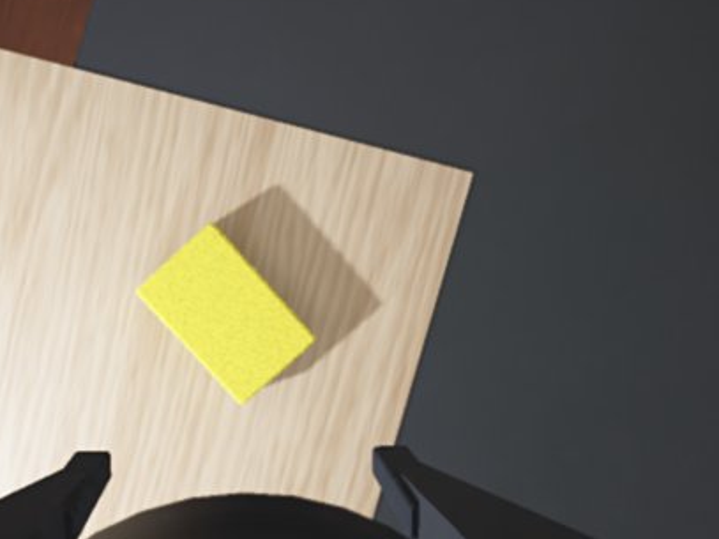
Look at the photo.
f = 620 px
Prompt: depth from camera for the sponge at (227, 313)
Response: approx. 40.6 cm

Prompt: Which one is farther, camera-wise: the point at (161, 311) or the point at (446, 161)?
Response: the point at (446, 161)

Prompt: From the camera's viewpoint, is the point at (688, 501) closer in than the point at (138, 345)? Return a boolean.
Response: false

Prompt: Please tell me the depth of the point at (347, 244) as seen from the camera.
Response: approx. 44.7 cm

